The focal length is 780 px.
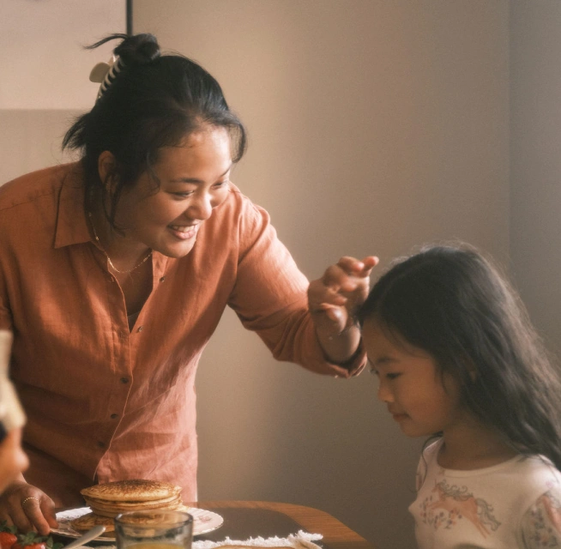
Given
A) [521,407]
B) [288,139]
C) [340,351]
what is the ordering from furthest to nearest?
[288,139]
[340,351]
[521,407]

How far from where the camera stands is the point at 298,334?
1518mm

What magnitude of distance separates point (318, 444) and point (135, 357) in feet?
3.68

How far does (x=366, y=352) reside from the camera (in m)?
1.33

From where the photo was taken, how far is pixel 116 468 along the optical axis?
1.50 m

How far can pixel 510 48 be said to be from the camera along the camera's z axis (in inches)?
97.2

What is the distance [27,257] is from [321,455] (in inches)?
52.4

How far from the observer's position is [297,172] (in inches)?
95.3

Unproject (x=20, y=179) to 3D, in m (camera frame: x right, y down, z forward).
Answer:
(-0.50, -0.18, 1.49)

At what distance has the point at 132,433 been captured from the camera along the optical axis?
1.53 m

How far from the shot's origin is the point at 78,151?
1612mm

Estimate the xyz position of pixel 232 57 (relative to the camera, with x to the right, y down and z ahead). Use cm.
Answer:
(-14, -66, 237)

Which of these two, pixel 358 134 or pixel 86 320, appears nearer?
pixel 86 320

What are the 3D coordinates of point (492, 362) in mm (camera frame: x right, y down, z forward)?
(322, 133, 1185)

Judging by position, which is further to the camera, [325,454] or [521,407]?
[325,454]

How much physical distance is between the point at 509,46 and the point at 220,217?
1.39m

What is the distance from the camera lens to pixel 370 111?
2438 mm

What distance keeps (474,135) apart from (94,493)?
174 cm

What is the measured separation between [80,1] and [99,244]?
1118 mm

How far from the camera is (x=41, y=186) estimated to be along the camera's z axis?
1.48m

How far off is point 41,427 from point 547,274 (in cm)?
147

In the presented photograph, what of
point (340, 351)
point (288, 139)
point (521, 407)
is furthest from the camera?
point (288, 139)

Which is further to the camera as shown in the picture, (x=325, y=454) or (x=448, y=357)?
(x=325, y=454)
